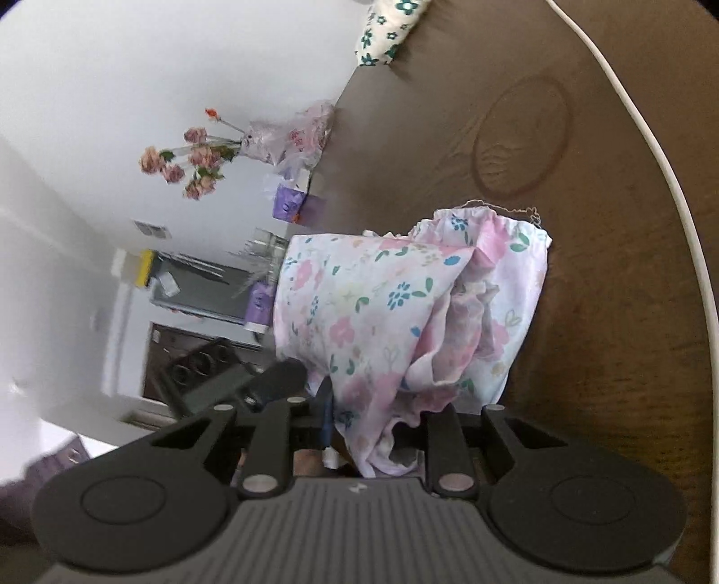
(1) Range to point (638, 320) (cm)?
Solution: 9 centimeters.
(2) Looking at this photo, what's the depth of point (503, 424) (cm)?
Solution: I'd say 8 centimeters.
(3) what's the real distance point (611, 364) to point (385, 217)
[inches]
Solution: Around 11 inches, point to point.
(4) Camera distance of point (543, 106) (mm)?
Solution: The depth is 152 millimeters.
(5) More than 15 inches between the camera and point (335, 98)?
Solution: yes
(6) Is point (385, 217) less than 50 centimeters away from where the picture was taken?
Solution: yes
